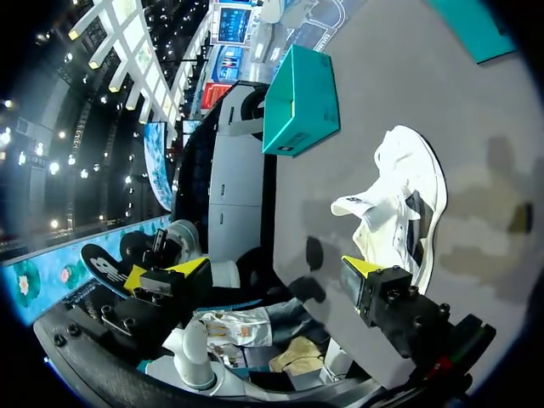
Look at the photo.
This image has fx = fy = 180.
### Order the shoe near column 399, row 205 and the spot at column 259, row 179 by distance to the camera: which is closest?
The shoe near column 399, row 205.

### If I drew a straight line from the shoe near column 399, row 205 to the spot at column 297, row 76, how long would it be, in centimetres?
Approximately 42.8 centimetres.

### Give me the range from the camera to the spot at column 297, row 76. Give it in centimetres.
Approximately 41.8 centimetres.

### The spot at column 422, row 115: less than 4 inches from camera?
Nope.

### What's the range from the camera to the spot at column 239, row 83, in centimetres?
Approximately 268.1 centimetres.

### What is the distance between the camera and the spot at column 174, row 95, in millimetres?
Approximately 5481 millimetres.

